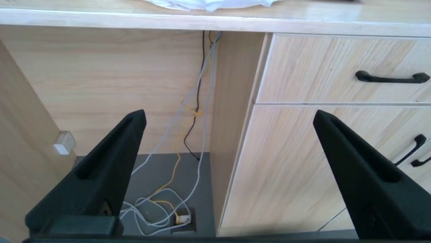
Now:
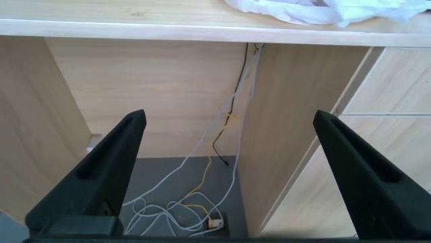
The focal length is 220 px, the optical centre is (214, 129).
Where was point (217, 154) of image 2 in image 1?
[189, 151]
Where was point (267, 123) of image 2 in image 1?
[220, 118]
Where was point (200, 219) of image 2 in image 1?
[167, 215]
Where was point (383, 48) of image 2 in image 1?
[272, 33]
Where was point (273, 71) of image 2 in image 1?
[222, 65]
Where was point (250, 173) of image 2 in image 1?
[214, 169]
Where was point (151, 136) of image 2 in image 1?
hidden
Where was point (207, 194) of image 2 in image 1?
[177, 190]
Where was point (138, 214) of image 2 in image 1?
hidden
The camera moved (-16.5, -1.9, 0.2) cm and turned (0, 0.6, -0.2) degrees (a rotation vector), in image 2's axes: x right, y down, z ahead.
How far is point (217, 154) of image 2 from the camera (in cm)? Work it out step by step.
Same point in image 1: (189, 151)
Lens distortion: small
Without the rotation = (189, 151) rotated by (0, -0.6, 0.2) degrees = (187, 151)
Disparity in x = 187 - 217 = -30 px
Pixels from centre = 187 - 214 = -27 px
Depth = (focal length * move right - pixels from centre * move ahead) / disparity = (220 * (-16.5) - (-27) * 0.2) / (-30) = (-3630 - (-5.4)) / (-30) = -3624.6 / (-30) = 120.8 cm
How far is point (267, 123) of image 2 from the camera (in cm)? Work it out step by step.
Same point in image 1: (220, 118)
Lens distortion: small
Without the rotation = (220, 118) rotated by (0, -0.6, 0.2) degrees = (218, 118)
Disparity in x = 218 - 267 = -49 px
Pixels from centre = 218 - 214 = 4 px
Depth = (focal length * move right - pixels from centre * move ahead) / disparity = (220 * (-16.5) - 4 * 0.2) / (-49) = (-3630 - 0.8) / (-49) = -3630.8 / (-49) = 74.1 cm
